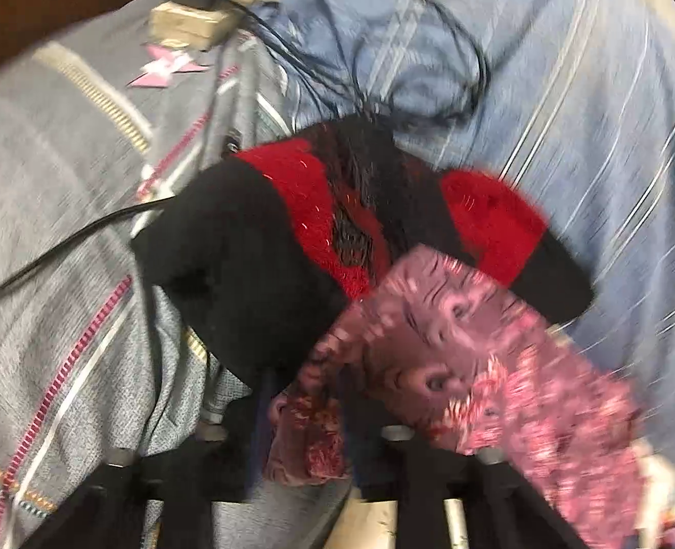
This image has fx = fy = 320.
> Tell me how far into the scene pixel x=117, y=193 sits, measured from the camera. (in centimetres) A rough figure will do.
13 centimetres
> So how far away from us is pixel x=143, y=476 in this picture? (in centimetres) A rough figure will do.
5 centimetres
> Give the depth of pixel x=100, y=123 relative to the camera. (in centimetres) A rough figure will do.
13 centimetres
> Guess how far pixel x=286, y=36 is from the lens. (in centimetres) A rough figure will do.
25 centimetres
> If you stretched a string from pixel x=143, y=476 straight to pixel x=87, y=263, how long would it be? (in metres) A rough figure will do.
0.11 metres
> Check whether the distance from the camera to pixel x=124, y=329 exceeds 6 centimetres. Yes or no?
yes
